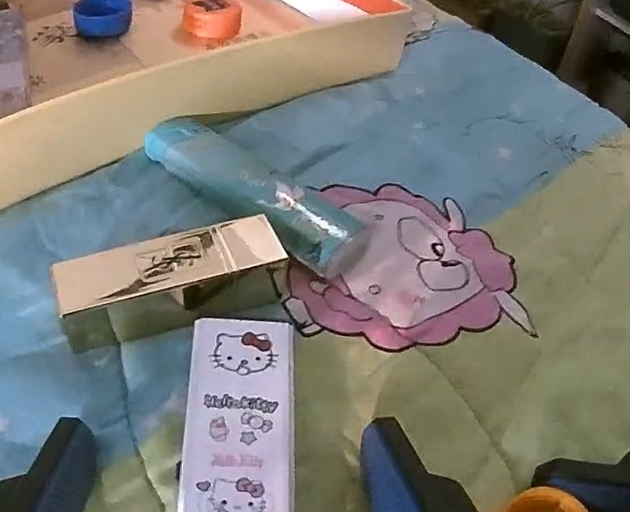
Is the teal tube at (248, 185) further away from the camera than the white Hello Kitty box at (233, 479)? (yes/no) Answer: yes
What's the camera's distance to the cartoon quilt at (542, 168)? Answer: 220 millimetres
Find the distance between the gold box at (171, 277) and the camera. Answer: 129 millimetres
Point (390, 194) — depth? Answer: 186 millimetres
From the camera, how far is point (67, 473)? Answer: 91 millimetres
